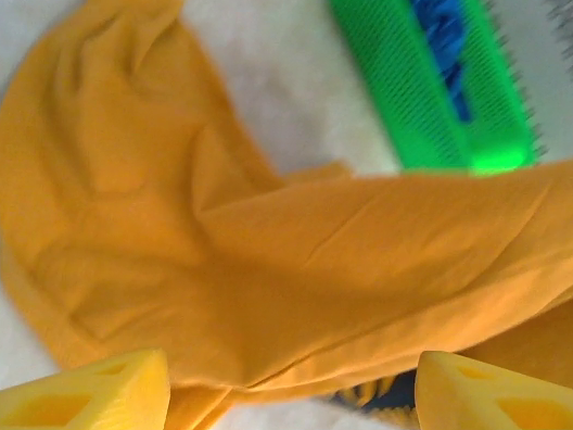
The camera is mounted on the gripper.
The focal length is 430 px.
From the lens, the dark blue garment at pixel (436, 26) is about 52.9 cm away.
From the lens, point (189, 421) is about 26.9 cm away.
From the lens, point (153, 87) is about 30.4 cm away.
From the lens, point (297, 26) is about 48.6 cm away.
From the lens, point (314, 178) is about 41.5 cm away.
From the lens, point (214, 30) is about 40.0 cm away.
